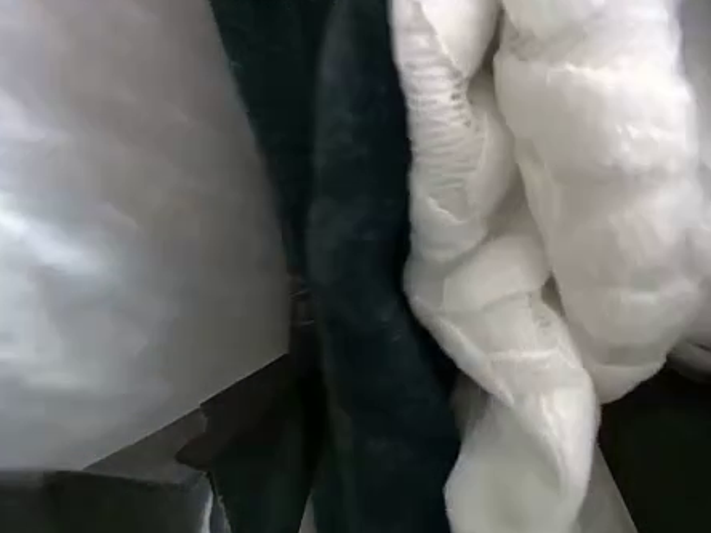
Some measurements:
[request] Are the camera and the spot at (297, 84) separated by more than 5 centimetres?
[reply] Yep.
[request] Are the camera and the spot at (144, 228) separated by more than 20 centimetres?
[reply] Nope.
[request] Are the camera and the spot at (362, 96) separated by more than 5.7 centimetres?
[reply] Yep.
[request] Are the camera and the spot at (397, 287) separated by more than 5 centimetres?
[reply] Yep.
